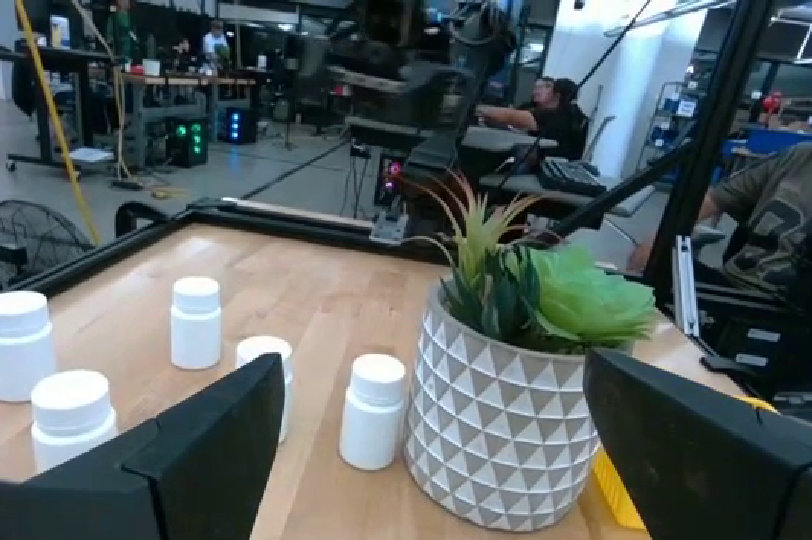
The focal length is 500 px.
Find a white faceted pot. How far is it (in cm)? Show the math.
Location: (501, 437)
Edges: (412, 383), (589, 470)
Apparent size = √((589 - 412)² + (470 - 383)²) = 197 px
Physical size ≈ 11.9 cm
Depth = focal length · physical size / apparent size = 500 · 11.9 / 197 = 30.2 cm
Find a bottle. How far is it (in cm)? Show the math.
Location: (17, 336)
Edges: (13, 291), (24, 401)
Apparent size = √((24 - 13)² + (401 - 291)²) = 111 px
Physical size ≈ 7.7 cm
Depth = focal length · physical size / apparent size = 500 · 7.7 / 111 = 34.7 cm
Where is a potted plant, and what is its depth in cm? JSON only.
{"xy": [528, 305], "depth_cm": 26.7}
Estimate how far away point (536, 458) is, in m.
0.281
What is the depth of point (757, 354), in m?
0.755
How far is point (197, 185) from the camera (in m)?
3.874
